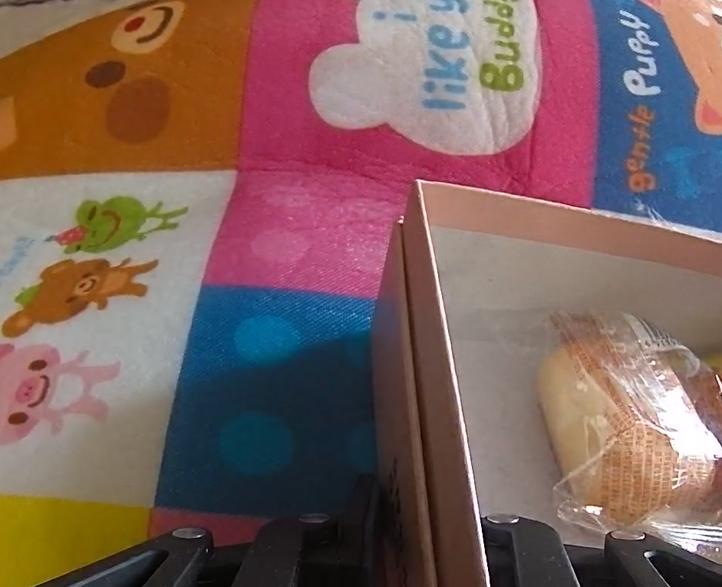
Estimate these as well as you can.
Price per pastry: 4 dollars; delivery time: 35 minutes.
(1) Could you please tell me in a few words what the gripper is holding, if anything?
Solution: It appears to hold the box's side.
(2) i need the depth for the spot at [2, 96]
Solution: 0.276 m.
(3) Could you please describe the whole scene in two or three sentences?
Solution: A brightly coloured patchwork surface printed with cartoon animals and playful lettering fills much of the view. An open, pinkish-brown box with a pale interior sits on the right, with a food-like item in a clear and patterned wrapper inside. Dark gripper parts are visible along the bottom edge.
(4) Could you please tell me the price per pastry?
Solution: 4 dollars
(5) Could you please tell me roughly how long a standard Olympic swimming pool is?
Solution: A standard Olympic swimming pool is 50 metres long.
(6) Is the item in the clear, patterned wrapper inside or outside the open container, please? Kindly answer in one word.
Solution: Inside
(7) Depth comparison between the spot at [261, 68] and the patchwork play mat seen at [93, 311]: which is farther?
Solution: The spot at [261, 68].
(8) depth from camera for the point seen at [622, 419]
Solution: 0.150 m.
